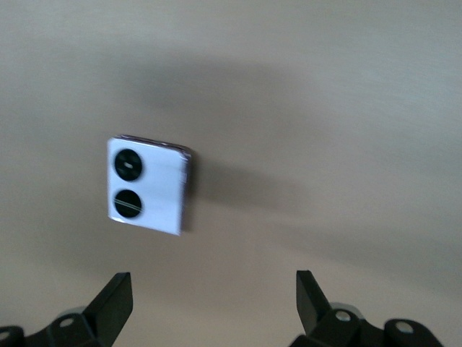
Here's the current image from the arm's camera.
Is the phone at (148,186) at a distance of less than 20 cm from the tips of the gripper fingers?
yes
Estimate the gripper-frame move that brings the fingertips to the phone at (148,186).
left 6.6 cm; up 3.8 cm; forward 9.7 cm
